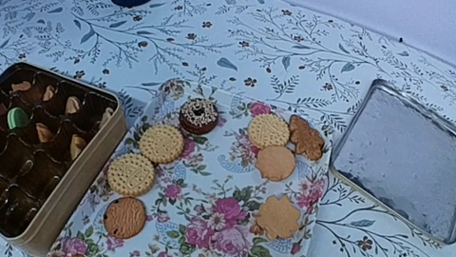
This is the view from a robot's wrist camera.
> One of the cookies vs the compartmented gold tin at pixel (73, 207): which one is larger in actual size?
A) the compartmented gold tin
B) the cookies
A
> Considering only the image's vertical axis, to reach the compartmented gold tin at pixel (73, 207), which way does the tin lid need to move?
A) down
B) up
A
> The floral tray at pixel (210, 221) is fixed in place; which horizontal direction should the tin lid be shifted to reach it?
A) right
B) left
B
